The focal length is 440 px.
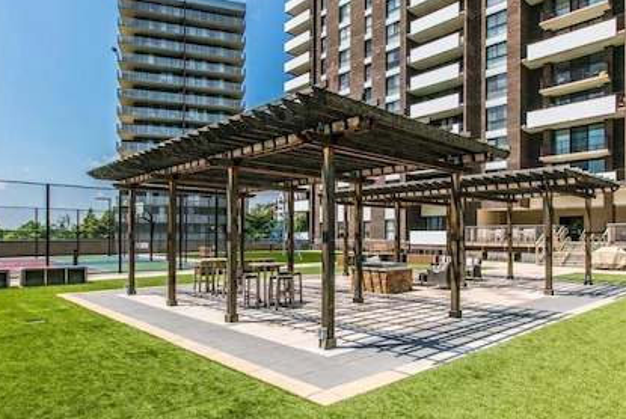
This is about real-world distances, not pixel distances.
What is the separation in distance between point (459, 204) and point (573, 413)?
250 inches

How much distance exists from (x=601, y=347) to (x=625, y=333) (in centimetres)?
151

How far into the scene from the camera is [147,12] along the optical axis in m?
70.2

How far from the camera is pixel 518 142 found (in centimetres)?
3471

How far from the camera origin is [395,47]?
4348cm

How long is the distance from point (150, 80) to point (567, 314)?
231 ft

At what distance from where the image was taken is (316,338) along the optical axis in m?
7.63

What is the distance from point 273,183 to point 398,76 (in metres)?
31.5

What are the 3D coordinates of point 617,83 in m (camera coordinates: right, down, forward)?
(21.24, -8.70, 31.05)

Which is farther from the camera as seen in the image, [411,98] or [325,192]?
[411,98]

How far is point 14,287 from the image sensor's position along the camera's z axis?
14.9m

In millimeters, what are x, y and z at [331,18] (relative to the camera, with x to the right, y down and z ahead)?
(2060, -21253, 50817)

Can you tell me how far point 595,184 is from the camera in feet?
48.1

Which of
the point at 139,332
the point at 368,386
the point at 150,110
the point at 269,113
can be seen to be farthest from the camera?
the point at 150,110

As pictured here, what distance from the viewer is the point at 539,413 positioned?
4.35 metres

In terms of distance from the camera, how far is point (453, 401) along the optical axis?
4.68 metres

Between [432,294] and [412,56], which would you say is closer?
[432,294]

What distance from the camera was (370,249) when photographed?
117ft

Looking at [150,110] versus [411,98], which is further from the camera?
[150,110]

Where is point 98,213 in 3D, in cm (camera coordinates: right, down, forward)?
(-1404, 31, 2915)

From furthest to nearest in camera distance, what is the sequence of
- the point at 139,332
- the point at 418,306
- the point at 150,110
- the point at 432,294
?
the point at 150,110
the point at 432,294
the point at 418,306
the point at 139,332

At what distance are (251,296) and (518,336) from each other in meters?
7.15

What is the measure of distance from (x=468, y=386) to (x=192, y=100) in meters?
72.2
